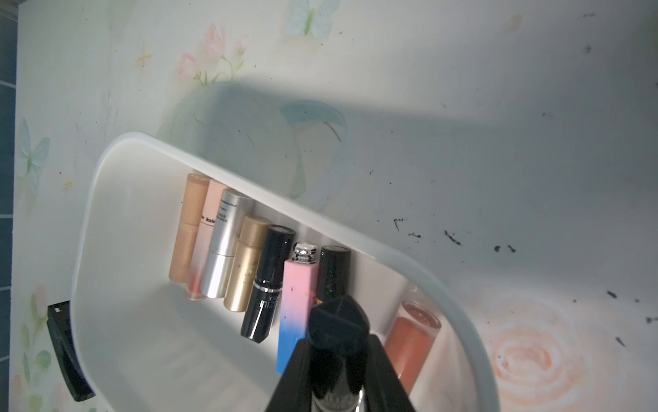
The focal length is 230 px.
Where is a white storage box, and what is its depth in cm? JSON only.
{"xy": [165, 355], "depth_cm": 18.4}
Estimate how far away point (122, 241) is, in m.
0.17
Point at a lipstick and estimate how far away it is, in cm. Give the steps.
Position in the image: (268, 282)
Edges: (253, 340), (283, 226)
Apparent span = sqrt((283 - 253)^2 + (340 - 226)^2) = 118 px
Real span ≈ 7.7 cm
Depth = focal length * real span / apparent span = 230 * 7.7 / 118 = 15.0 cm
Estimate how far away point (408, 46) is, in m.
0.14
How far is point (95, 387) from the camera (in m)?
0.15
